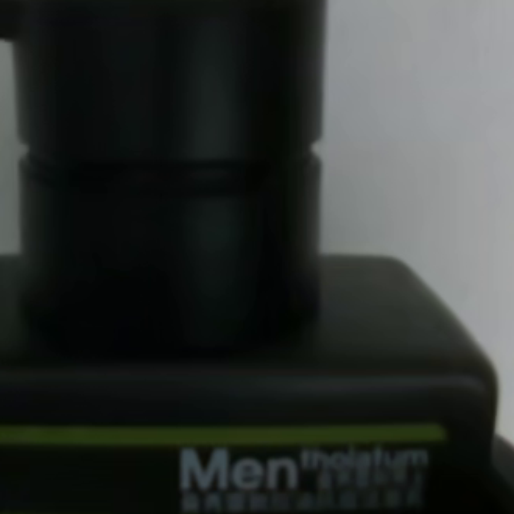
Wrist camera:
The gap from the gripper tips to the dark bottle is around 0.03 m.
